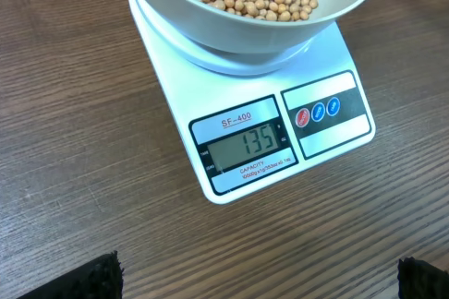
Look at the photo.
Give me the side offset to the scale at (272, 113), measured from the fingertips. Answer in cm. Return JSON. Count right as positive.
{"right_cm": 0.3}
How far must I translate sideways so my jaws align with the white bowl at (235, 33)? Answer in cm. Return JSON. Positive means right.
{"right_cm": -1.6}
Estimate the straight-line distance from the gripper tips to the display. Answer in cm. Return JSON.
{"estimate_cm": 13.3}
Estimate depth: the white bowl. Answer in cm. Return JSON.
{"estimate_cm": 15.2}
